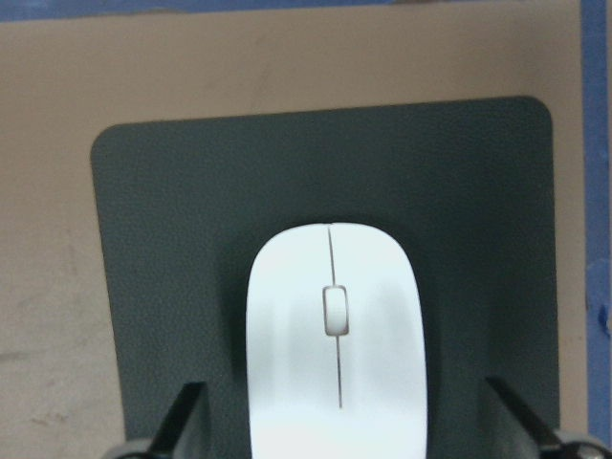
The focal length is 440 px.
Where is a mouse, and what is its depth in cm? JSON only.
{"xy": [337, 377], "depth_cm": 14.2}
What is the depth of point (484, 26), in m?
0.16
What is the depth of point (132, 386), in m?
0.16
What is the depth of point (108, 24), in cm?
15.0
